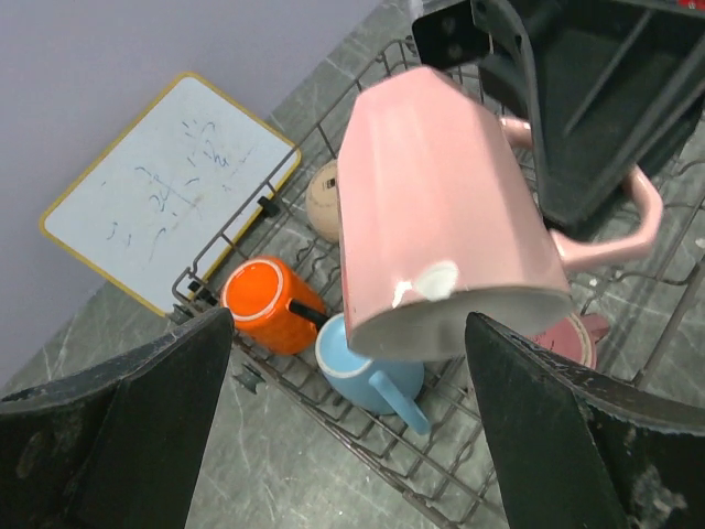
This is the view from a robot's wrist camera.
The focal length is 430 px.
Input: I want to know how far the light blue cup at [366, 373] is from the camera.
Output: 34.4cm
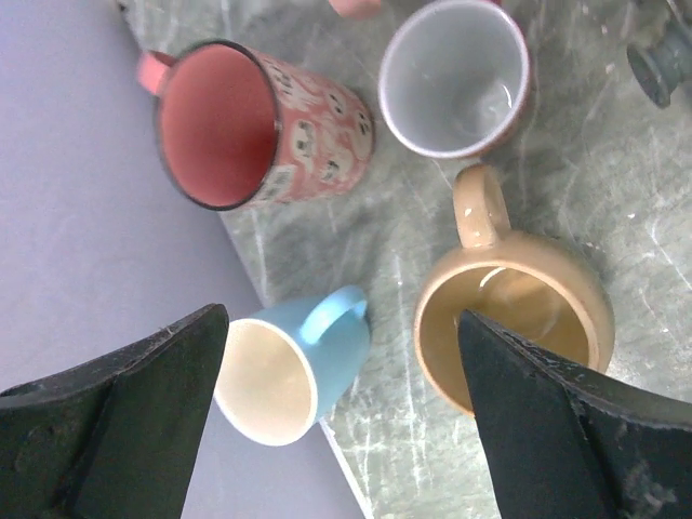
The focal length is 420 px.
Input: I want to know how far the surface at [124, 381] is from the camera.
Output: 8.4cm
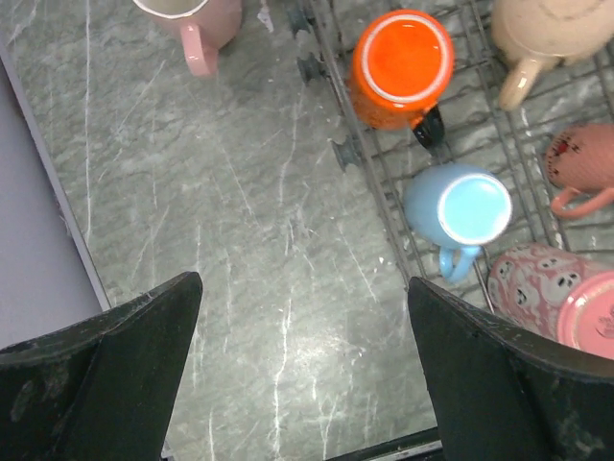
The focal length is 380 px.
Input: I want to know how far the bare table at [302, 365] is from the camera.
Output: 43.4cm
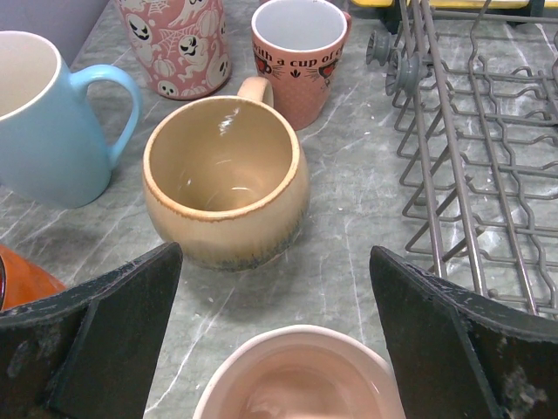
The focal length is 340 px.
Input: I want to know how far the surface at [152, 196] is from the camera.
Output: 17.5cm
